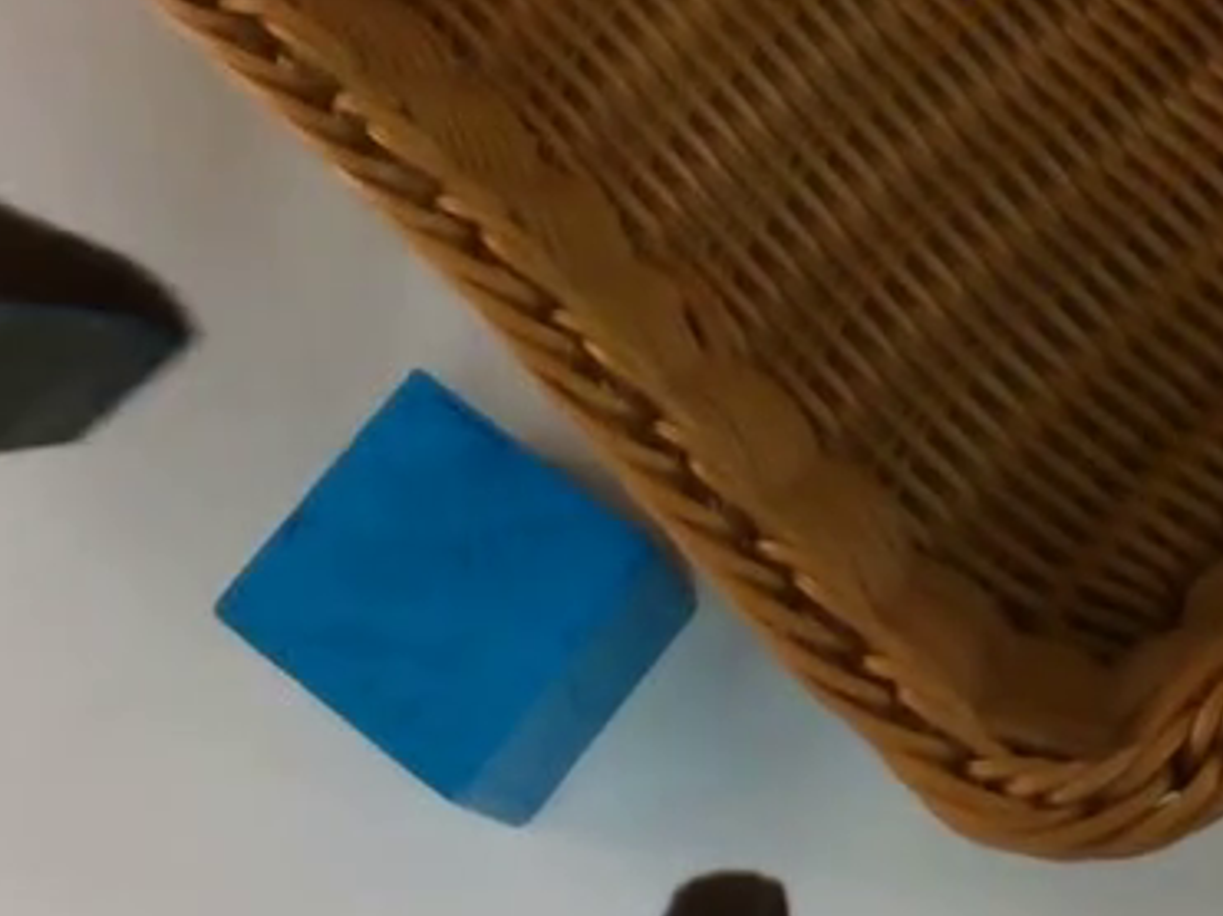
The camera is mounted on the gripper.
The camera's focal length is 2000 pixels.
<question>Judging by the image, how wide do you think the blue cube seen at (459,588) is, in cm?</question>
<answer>approx. 6.2 cm</answer>
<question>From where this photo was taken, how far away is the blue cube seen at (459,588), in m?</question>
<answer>approx. 0.306 m</answer>
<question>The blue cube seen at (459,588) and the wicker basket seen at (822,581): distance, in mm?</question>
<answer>approx. 58 mm</answer>
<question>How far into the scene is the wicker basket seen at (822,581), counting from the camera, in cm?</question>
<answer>approx. 28.9 cm</answer>
